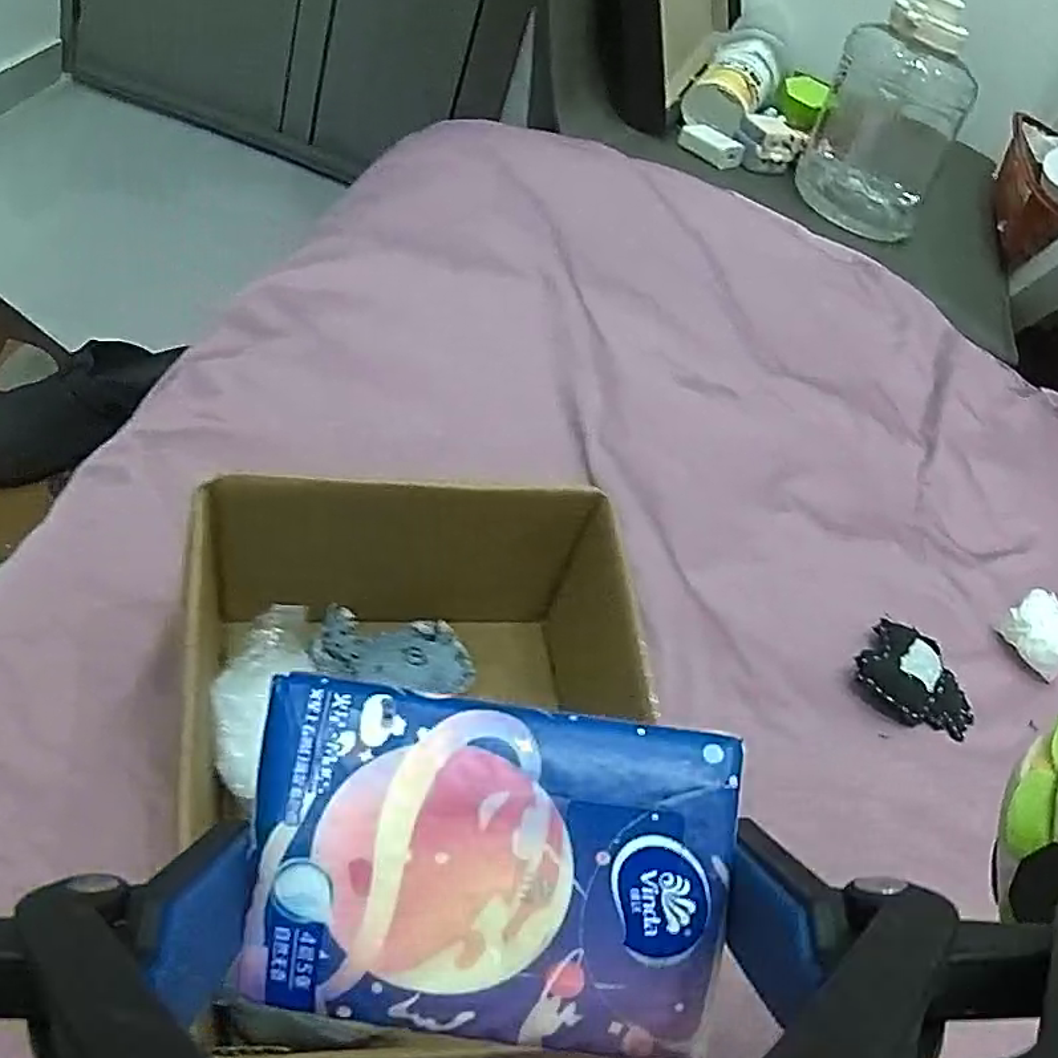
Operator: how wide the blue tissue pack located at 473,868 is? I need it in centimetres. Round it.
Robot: 5 cm.
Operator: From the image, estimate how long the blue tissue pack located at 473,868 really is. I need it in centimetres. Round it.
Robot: 7 cm.
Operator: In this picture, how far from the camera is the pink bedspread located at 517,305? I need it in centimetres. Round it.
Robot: 55 cm.
